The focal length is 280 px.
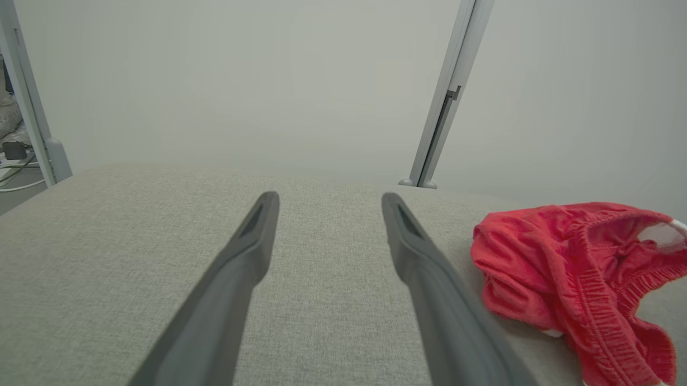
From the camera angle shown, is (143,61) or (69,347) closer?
(69,347)

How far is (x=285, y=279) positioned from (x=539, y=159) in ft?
2.59

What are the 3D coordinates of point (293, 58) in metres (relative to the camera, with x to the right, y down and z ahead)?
(-0.113, -0.312, 0.614)

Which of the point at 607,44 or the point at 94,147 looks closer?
the point at 607,44

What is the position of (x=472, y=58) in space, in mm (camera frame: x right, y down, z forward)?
(301, -313, 618)

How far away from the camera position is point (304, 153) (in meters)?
0.73

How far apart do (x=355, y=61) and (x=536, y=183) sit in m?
0.62

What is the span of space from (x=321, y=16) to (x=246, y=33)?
172mm

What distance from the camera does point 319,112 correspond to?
0.68 m

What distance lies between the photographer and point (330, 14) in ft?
1.87

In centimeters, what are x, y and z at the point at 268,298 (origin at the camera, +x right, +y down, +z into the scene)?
(-6.2, 8.8, 22.9)

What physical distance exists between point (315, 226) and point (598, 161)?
867mm

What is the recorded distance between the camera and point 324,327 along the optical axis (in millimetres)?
215

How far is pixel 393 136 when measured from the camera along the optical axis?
709 mm

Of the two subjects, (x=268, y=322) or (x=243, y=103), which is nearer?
(x=268, y=322)

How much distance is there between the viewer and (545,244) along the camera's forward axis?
0.695 feet

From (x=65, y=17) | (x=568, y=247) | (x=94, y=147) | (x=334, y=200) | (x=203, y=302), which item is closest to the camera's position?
(x=203, y=302)

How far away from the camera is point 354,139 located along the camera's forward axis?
0.71 meters

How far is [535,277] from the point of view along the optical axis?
21.7 centimetres

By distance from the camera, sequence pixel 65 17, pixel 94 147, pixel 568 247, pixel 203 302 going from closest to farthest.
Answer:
pixel 203 302 → pixel 568 247 → pixel 65 17 → pixel 94 147

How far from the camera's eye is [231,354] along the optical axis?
0.07m

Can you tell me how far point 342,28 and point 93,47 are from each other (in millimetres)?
587

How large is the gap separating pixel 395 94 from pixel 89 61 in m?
0.74
